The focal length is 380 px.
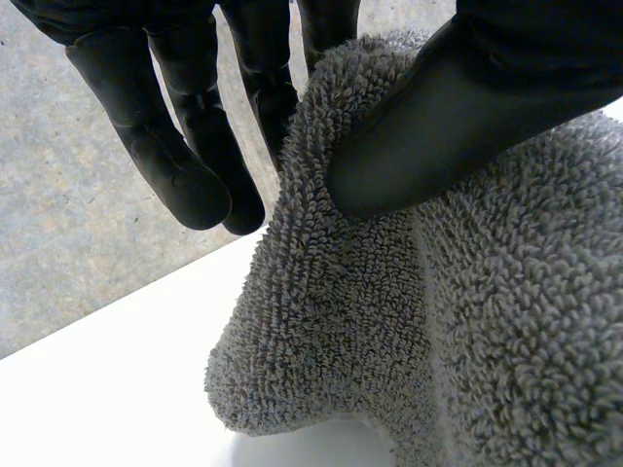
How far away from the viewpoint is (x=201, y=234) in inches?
24.60

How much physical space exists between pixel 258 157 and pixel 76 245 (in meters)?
0.31

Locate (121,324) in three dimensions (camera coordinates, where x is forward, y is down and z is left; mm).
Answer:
(476, 110, 240)

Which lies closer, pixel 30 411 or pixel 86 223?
pixel 30 411

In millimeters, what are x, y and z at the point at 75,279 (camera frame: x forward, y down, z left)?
(561, 64, 351)

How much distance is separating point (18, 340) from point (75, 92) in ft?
1.19

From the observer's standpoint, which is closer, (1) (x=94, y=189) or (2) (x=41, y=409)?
(2) (x=41, y=409)

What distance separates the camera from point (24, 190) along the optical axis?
52.2 centimetres

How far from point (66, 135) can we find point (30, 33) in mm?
133

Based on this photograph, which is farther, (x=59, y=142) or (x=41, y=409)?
(x=59, y=142)

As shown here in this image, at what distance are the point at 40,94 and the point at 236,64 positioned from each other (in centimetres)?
27.6

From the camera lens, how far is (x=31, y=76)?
50.7cm

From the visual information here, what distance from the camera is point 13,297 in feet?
1.75

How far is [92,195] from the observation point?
55.5 cm

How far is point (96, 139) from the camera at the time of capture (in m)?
0.55

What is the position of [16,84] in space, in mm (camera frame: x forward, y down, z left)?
(502, -202, 393)

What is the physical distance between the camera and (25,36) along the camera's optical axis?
0.50 metres

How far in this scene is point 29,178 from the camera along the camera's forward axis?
0.52 metres

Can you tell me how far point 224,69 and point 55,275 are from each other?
1.313 ft

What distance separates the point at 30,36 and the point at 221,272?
1.315 feet

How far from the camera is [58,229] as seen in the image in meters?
0.54
